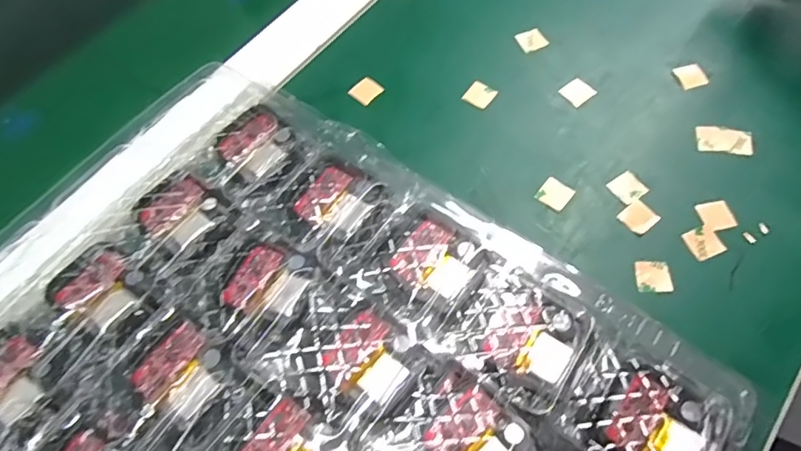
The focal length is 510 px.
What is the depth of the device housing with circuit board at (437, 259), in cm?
22.3
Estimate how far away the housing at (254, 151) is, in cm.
25.7
